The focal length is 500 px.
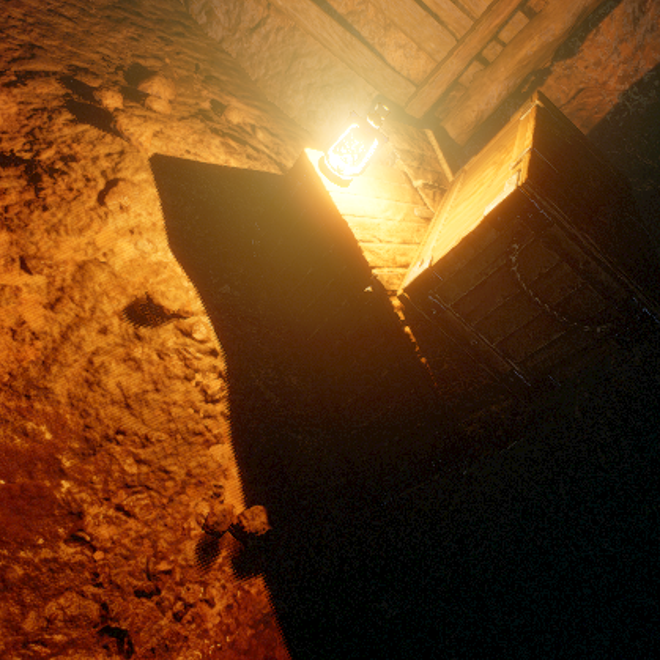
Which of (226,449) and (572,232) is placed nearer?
(572,232)

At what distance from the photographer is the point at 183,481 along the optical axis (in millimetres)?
2593

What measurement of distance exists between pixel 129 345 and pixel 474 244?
1.85m

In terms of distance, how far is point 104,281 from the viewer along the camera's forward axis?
284 cm

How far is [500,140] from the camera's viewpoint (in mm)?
3685

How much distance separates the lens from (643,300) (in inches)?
88.6

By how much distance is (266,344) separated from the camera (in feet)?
10.2

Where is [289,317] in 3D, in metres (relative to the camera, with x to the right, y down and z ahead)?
(-0.26, -0.09, 3.31)

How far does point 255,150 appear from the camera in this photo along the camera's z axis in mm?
4297

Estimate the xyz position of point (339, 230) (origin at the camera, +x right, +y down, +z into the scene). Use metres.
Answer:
(0.06, -0.58, 2.91)

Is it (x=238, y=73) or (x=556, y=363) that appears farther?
(x=238, y=73)

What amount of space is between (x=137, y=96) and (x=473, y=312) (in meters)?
3.21

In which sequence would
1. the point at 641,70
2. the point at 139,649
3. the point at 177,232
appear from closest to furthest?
the point at 139,649 → the point at 177,232 → the point at 641,70

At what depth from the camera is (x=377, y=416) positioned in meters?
2.86

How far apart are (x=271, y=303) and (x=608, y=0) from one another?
13.5ft

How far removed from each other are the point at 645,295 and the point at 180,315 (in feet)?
7.74

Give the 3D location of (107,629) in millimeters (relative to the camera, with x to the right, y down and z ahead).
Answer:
(-894, 1206, 2087)

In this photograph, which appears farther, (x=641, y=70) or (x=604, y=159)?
(x=641, y=70)

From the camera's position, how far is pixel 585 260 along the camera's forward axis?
7.41 feet

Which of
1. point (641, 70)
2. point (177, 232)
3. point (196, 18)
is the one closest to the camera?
point (177, 232)

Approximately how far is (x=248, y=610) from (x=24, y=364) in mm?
1576

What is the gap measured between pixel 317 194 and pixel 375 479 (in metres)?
1.71

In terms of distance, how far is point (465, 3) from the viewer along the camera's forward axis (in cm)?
428
